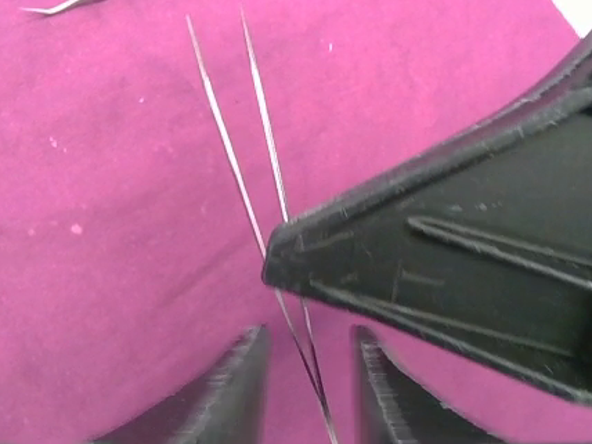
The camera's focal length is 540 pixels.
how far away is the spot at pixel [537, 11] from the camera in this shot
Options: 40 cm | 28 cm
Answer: 40 cm
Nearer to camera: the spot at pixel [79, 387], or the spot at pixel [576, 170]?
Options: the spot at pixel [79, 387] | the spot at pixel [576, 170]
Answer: the spot at pixel [576, 170]
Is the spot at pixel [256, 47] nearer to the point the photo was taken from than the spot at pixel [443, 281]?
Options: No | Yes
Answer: No
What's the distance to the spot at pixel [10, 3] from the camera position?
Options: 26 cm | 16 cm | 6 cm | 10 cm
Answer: 26 cm
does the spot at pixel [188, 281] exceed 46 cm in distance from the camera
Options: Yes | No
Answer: No
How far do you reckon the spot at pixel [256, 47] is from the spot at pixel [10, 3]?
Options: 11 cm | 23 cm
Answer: 11 cm
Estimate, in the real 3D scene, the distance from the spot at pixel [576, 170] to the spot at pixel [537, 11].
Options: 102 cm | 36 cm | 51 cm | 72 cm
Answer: 36 cm
